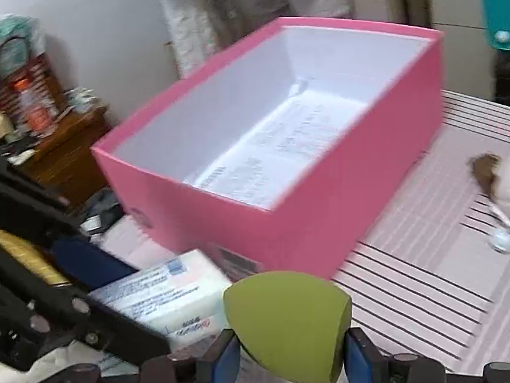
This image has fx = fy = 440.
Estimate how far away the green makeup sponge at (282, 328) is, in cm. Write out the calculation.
Physical span ~ 3.5 cm
Endpoints: (274, 373), (294, 272)
Apparent span = sqrt((294 - 274)**2 + (373 - 272)**2) = 103 px
Distance = focal length * physical span / apparent span = 440 * 3.5 / 103 = 15.0 cm
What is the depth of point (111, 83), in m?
1.469
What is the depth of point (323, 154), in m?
0.272
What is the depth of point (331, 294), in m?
0.141
